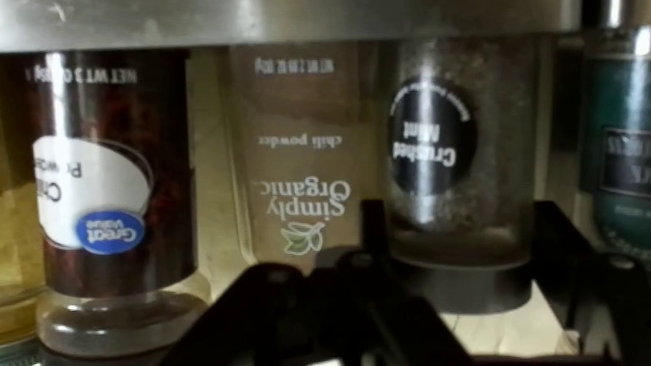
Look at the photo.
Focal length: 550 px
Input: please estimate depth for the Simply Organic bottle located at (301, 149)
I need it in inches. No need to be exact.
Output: The camera is 6in from the Simply Organic bottle located at (301, 149).
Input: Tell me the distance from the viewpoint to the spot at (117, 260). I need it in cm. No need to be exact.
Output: Roughly 15cm from the viewpoint.
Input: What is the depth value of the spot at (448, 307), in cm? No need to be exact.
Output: It's about 14cm away.
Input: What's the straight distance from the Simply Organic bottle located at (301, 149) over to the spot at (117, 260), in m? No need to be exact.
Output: It comes to 0.06m.
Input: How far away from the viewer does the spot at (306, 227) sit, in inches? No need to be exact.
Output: 6in or so.
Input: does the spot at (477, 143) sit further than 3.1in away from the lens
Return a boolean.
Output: true
